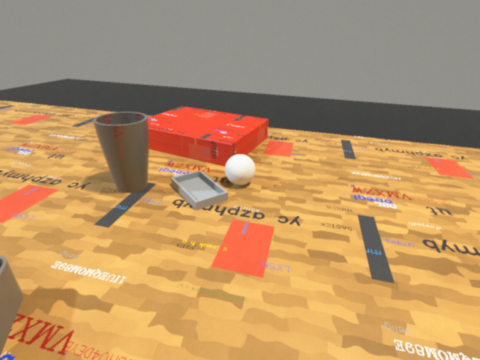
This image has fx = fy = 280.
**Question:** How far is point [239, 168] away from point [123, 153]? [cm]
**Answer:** ~13.4cm

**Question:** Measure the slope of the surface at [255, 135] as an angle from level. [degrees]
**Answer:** ~90 deg

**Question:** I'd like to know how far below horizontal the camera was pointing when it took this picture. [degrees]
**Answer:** ~28 deg

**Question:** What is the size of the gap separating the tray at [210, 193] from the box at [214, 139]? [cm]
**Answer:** ~4.7cm

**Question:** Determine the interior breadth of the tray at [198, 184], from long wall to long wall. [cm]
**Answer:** ~3.7cm

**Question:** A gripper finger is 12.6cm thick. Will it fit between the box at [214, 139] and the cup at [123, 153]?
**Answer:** no

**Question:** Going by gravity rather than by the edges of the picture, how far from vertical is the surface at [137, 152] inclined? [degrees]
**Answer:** ~7 deg

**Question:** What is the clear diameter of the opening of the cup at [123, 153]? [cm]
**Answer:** ~5.2cm

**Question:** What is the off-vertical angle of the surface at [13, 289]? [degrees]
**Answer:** ~0 deg

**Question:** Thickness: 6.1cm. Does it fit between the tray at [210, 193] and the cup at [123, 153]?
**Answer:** no

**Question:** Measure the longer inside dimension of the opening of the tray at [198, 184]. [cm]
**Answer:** ~6.5cm

